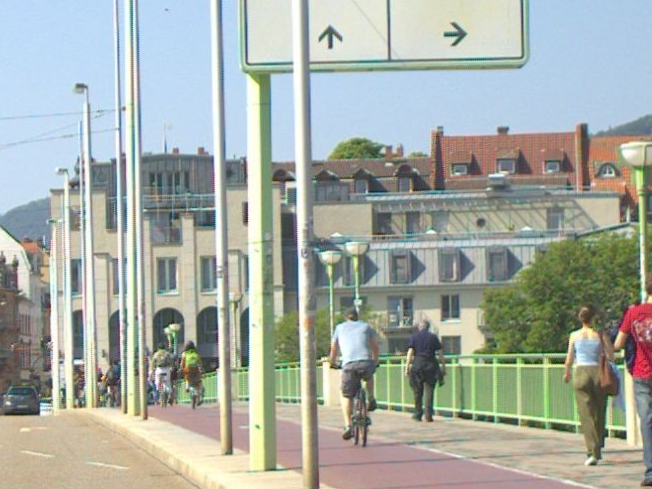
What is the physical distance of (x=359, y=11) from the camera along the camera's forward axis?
36529 mm

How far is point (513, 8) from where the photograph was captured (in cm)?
3658

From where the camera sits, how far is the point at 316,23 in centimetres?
3649

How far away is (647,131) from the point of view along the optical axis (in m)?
39.8
